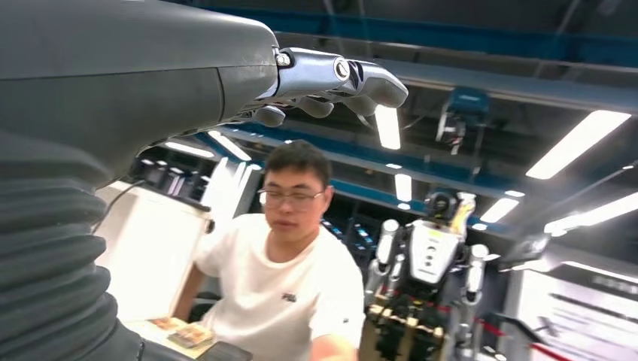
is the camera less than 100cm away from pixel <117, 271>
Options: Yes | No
Yes
